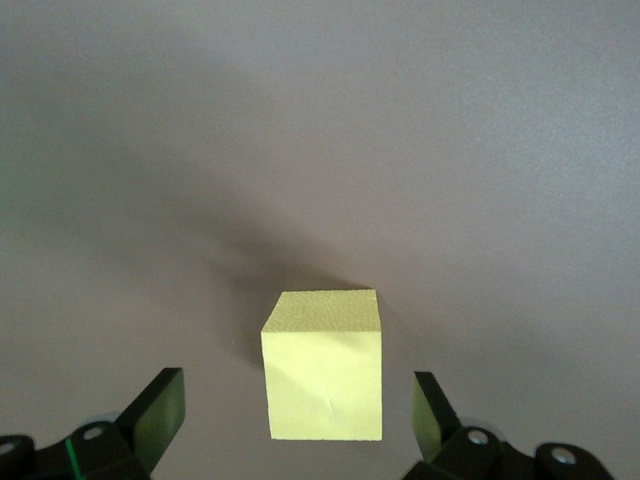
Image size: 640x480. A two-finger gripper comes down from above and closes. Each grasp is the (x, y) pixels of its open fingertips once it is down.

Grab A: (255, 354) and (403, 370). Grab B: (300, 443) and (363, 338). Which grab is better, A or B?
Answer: A

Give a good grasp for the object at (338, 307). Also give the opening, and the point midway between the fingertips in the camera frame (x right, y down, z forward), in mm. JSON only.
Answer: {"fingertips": [[259, 354], [398, 355]], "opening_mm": 81, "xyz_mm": [3, 64, 224]}

